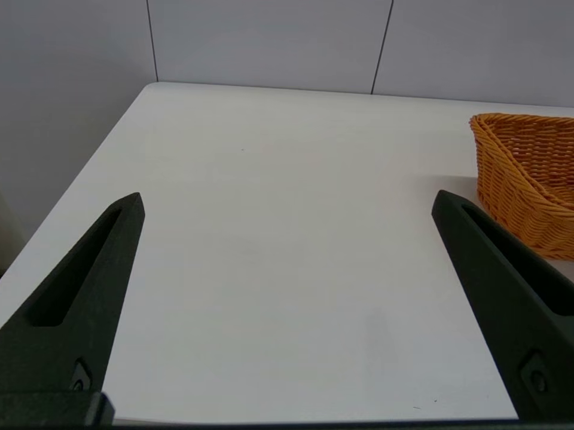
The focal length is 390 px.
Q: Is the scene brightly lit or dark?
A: Fairly bright, with soft shadows
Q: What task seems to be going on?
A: No clear task can be seen, as the gripper is open with nothing between its fingers.
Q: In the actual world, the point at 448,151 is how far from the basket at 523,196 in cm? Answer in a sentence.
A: The direct distance between the point at 448,151 and the basket at 523,196 works out to 23.1 cm.
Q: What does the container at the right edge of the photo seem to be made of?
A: It seems to be made of woven wicker or a similar woven material.
